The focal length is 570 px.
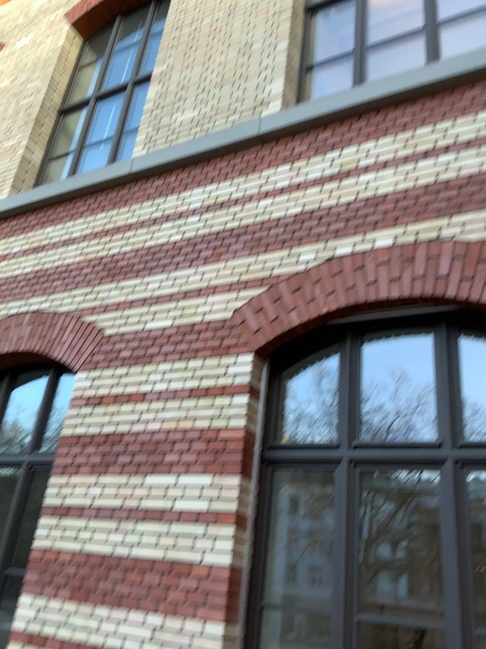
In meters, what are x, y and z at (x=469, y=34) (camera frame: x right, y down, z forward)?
(1.72, -2.19, 4.30)

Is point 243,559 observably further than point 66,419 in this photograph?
No

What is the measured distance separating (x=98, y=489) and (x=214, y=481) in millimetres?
884

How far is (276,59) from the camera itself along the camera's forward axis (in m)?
4.64

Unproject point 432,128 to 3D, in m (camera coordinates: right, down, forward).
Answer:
(1.27, -1.31, 3.81)

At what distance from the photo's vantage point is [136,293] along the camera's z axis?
4.49 metres

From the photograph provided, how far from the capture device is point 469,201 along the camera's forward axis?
11.1 ft

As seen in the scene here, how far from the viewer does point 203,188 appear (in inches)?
183

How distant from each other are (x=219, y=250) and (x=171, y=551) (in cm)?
210

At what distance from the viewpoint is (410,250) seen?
3.47 meters

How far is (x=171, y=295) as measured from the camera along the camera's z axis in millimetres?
4291

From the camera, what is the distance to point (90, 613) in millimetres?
3410

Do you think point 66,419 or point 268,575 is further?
point 66,419

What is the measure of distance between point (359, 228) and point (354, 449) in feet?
4.61

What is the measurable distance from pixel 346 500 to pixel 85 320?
257 centimetres

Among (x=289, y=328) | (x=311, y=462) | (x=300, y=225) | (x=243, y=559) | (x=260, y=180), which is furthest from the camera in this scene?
(x=260, y=180)

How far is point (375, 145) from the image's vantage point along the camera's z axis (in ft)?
13.1

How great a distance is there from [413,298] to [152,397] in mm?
1843

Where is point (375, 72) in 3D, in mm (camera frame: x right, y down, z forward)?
(1067, -2026, 4572)

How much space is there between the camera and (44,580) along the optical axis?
3.67m

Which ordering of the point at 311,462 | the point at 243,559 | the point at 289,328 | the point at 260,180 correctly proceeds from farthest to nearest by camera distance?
the point at 260,180
the point at 289,328
the point at 311,462
the point at 243,559

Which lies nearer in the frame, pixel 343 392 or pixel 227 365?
pixel 343 392

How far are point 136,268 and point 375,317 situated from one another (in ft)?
6.72
